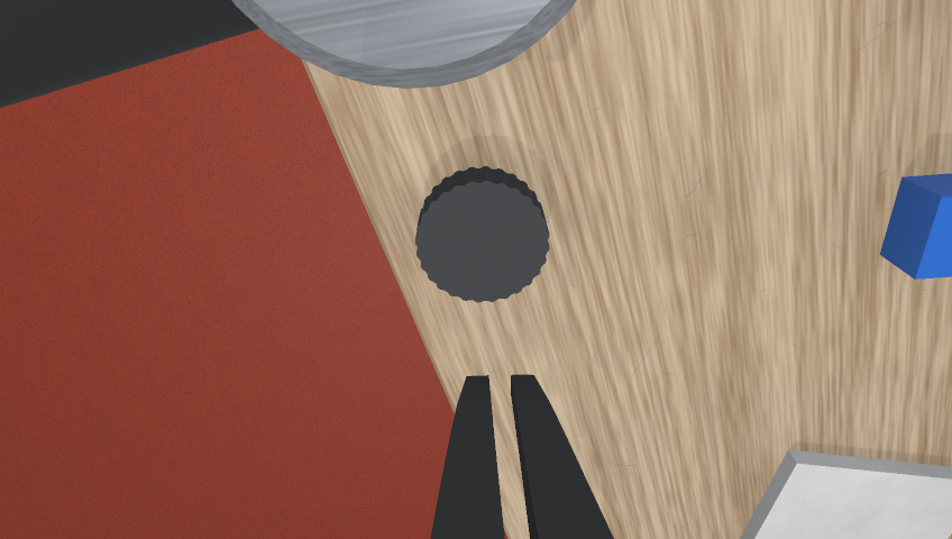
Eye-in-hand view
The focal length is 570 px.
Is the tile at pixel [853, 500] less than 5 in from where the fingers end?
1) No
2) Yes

1

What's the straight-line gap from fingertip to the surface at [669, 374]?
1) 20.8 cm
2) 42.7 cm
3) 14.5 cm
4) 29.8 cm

3

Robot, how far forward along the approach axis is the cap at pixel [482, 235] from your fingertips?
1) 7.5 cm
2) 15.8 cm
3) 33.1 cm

1

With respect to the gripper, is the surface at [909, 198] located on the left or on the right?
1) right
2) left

1

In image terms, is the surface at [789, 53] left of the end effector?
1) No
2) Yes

1

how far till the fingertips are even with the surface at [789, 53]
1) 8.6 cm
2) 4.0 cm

1

